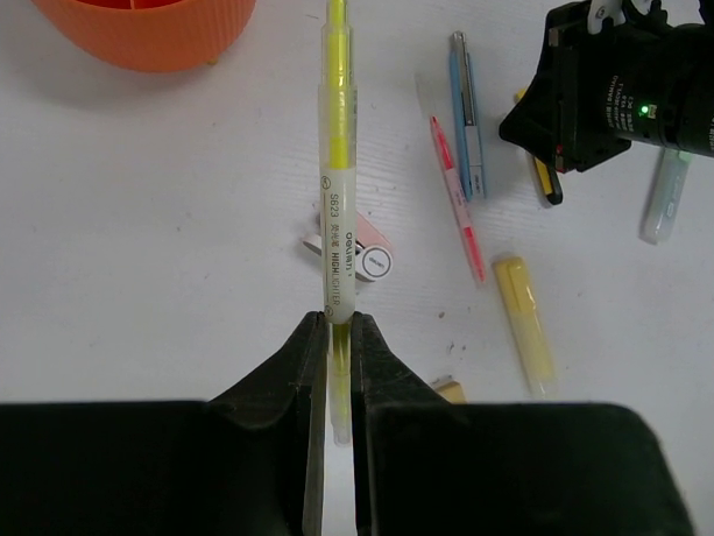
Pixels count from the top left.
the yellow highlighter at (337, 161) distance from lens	4.9 inches
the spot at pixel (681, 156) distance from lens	15.9 inches
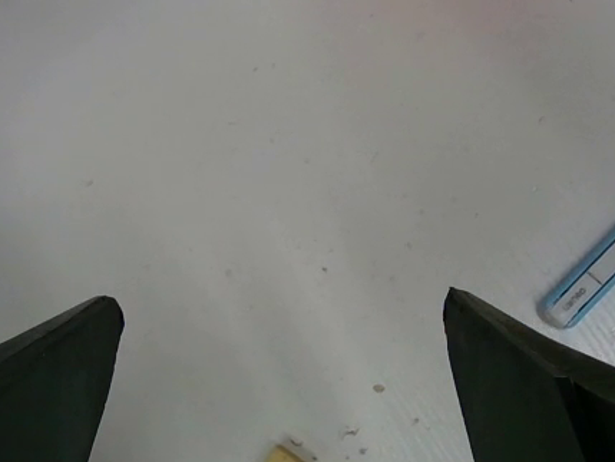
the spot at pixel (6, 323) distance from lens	13.7 inches
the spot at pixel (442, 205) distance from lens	12.4 inches
